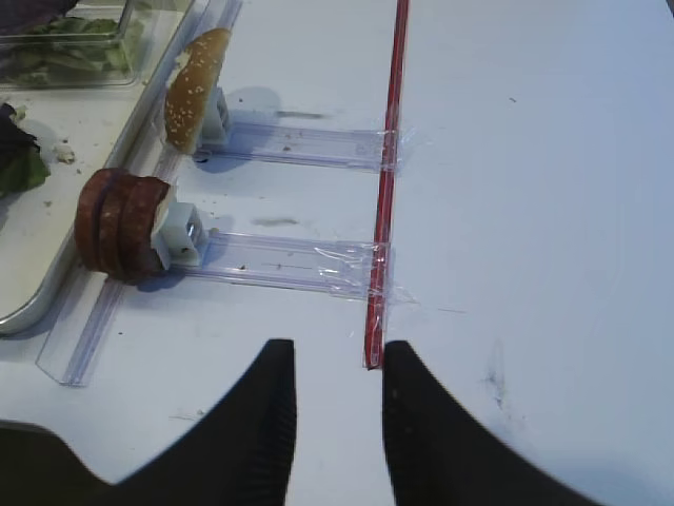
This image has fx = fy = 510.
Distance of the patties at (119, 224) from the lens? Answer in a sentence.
Seen from the camera, the patties at (119, 224) lies at a depth of 28.8 centimeters.
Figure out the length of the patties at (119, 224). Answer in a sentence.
Measured end to end, the patties at (119, 224) is approximately 6.5 centimeters.
